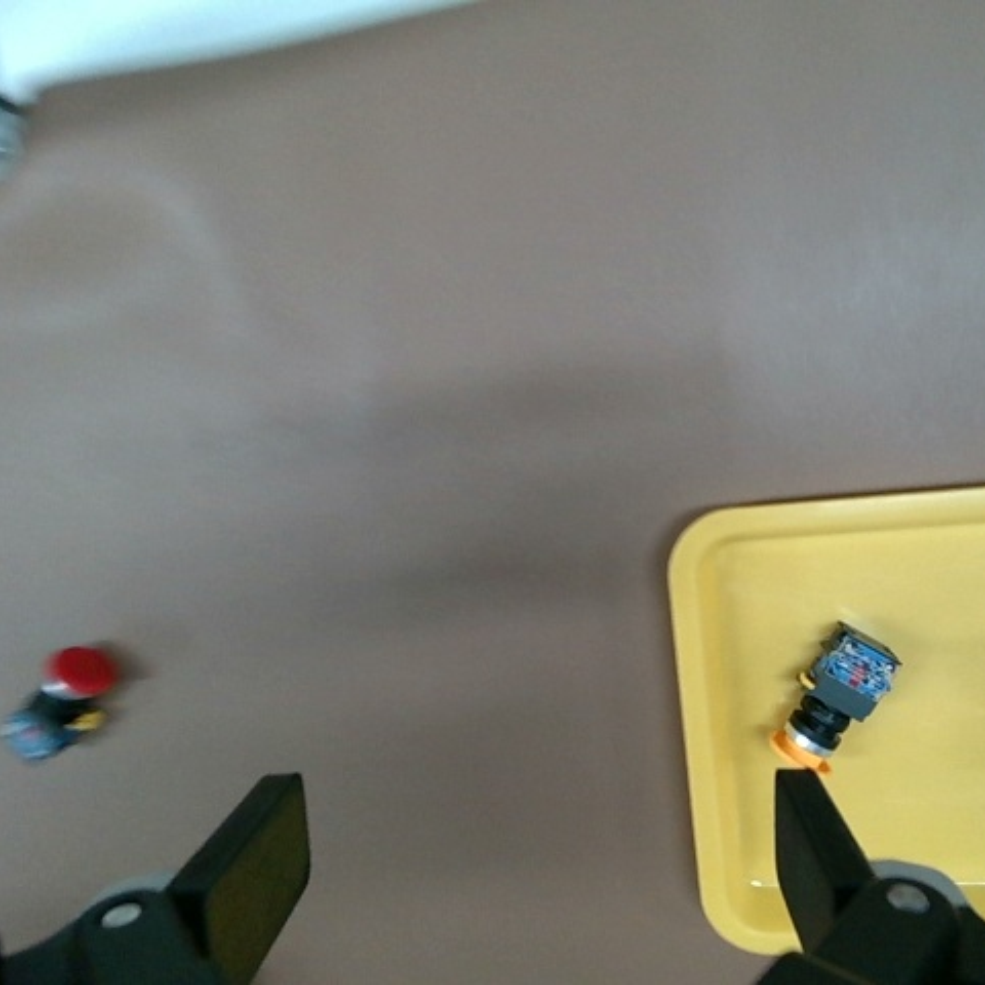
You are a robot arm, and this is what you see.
<question>How much lateral travel brings the tool tip in line with the yellow tray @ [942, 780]? Report lengths in mm.</question>
<answer>Probably 214 millimeters right.</answer>
<question>if the hand moves 180 millimeters straight ahead, does it still fall short of the yellow tray</question>
<answer>yes</answer>
